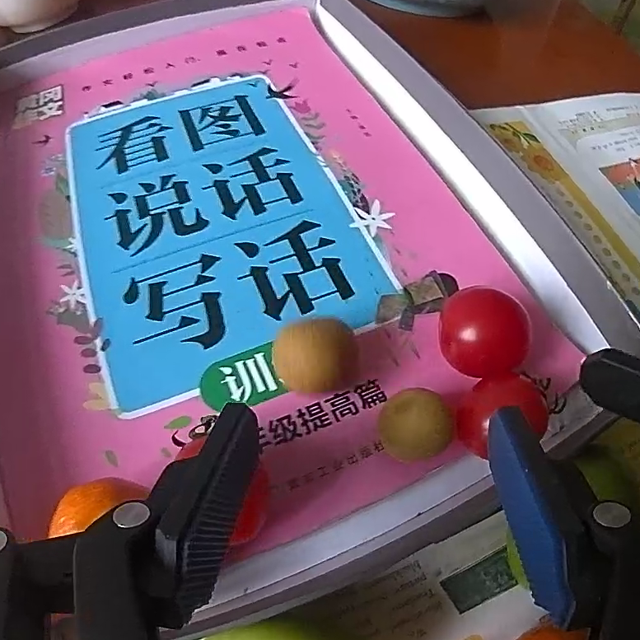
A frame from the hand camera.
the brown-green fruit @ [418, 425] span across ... 2.3 centimetres
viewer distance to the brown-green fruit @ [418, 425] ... 14.6 centimetres
